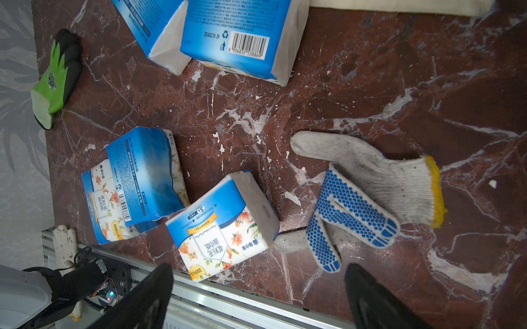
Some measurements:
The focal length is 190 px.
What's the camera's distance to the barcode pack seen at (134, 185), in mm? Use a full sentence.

In camera coordinates, the barcode pack seen at (134, 185) has a depth of 281 mm.

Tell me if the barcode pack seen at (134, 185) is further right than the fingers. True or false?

False.

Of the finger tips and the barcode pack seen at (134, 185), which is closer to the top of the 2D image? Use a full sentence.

The barcode pack seen at (134, 185) is nearer the top of the 2D image than the finger tips.

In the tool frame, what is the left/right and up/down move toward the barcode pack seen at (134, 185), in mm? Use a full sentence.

The sideways and vertical offset from the gripper's axis to the barcode pack seen at (134, 185) is 189 mm left and 64 mm down.

